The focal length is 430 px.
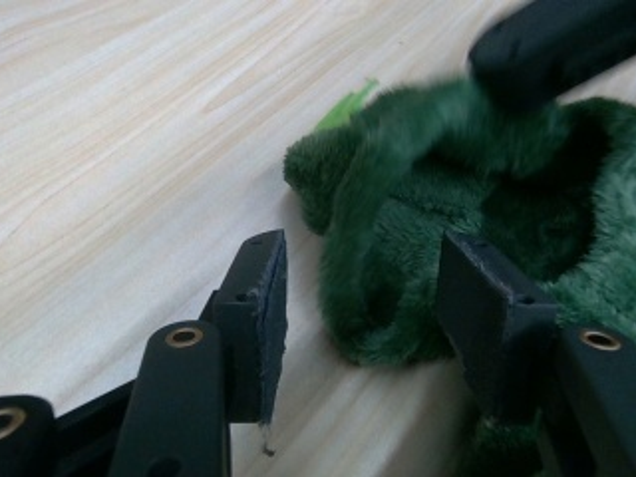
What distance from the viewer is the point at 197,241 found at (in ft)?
0.496

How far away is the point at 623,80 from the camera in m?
0.220

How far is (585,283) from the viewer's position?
0.086 metres

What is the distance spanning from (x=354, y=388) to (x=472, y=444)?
0.037m

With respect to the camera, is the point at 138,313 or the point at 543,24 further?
the point at 138,313

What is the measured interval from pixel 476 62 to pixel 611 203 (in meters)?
0.052

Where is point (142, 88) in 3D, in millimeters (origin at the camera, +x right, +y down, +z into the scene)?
(-74, -63, 183)

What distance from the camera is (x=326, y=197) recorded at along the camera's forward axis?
140mm

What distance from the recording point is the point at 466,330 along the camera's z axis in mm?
85

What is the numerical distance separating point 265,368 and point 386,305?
0.067 meters

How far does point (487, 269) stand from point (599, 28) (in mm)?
70

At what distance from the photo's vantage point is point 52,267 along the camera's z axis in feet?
0.464

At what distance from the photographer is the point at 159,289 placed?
5.56 inches

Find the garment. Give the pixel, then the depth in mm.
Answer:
[402, 247], 140 mm

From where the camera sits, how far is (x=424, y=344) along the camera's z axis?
5.14 inches

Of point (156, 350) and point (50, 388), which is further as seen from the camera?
point (50, 388)

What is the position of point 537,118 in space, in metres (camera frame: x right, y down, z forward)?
(0.064, -0.035, 0.124)

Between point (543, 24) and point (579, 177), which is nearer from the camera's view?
point (543, 24)
